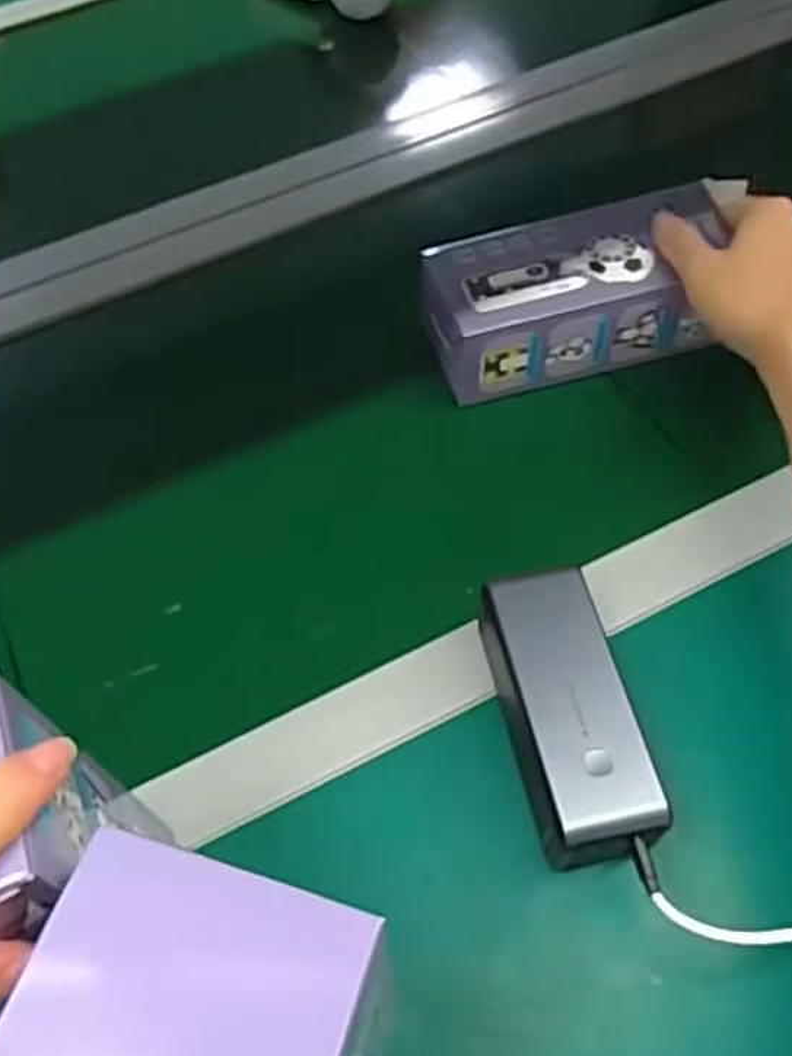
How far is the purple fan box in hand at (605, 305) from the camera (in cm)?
55.0
